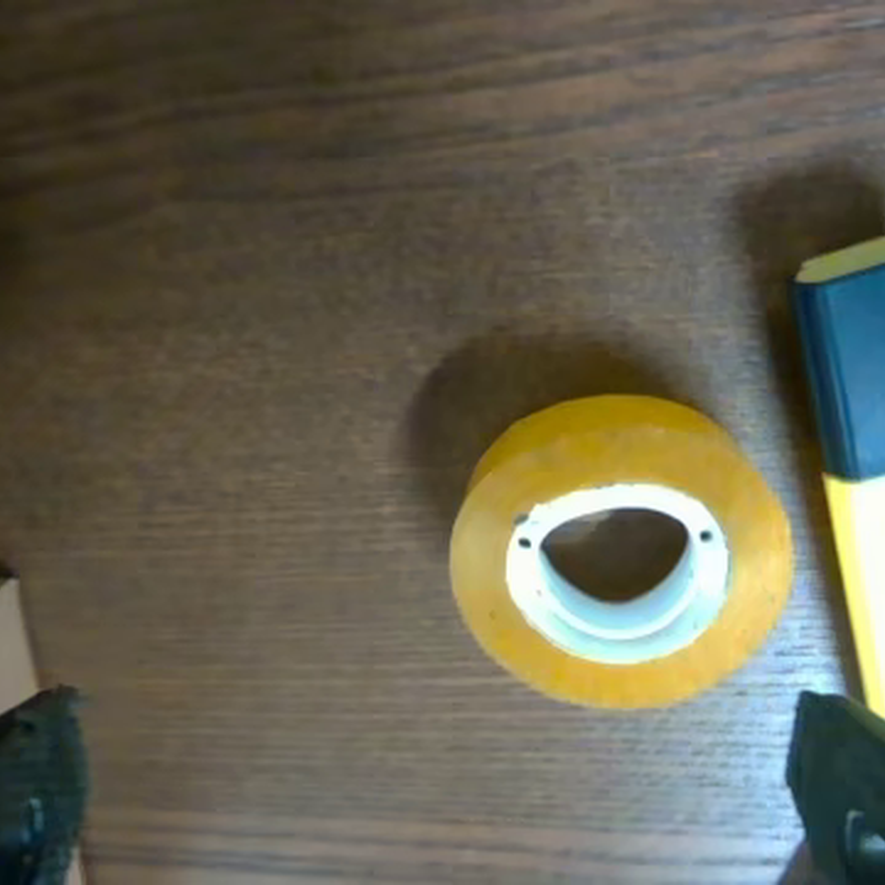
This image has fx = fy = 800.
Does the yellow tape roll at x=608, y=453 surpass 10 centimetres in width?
no

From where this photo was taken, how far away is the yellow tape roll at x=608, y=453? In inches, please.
5.1 inches

